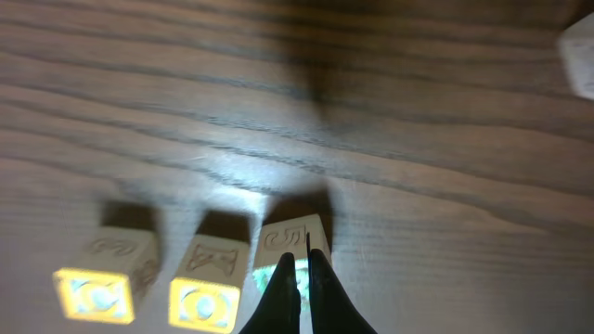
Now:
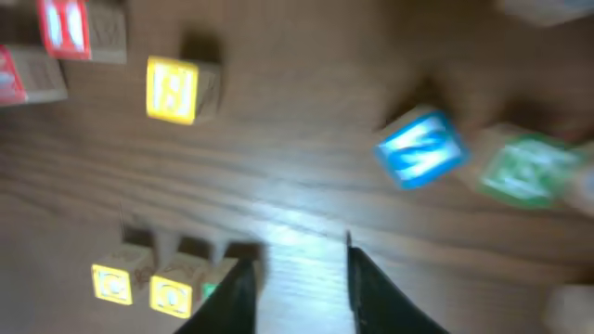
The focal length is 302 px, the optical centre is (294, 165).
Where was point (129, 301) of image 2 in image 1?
[129, 318]
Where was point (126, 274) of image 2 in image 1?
[122, 279]
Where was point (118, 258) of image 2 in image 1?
[101, 253]
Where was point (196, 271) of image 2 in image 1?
[237, 262]
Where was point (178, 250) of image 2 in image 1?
[199, 230]
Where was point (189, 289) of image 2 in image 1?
[235, 292]
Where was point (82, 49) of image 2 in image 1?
out of view
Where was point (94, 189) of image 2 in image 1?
[40, 142]
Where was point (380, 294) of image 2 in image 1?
on the gripper
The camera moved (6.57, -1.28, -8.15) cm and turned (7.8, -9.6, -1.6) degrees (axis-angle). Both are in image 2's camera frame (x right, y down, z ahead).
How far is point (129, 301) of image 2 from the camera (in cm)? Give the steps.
In image 1: (129, 318)
Lens distortion: small
Corrected for the turn = (129, 318) rotated by (-7.8, 9.6, 1.6) degrees = (175, 355)
Disparity in y = 355 - 301 = 54 px
Pixels from centre = 355 - 165 = 190 px
Depth = (focal length * move down - pixels from centre * move ahead) / disparity = (302 * (-1.28) - 190 * (-8.15)) / 54 = (-386.56 - (-1548.5)) / 54 = 1161.94 / 54 = 21.5 cm
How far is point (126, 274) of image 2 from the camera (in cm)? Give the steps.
In image 1: (122, 279)
Lens distortion: small
Corrected for the turn = (122, 279) rotated by (-7.8, 9.6, 1.6) degrees = (172, 313)
Disparity in x = 172 - 126 = 46 px
Pixels from centre = 172 - 294 = -122 px
Depth = (focal length * move right - pixels from centre * move ahead) / disparity = (302 * 6.57 - (-122) * (-8.15)) / 46 = (1984.14 - 994.3) / 46 = 989.84 / 46 = 21.5 cm
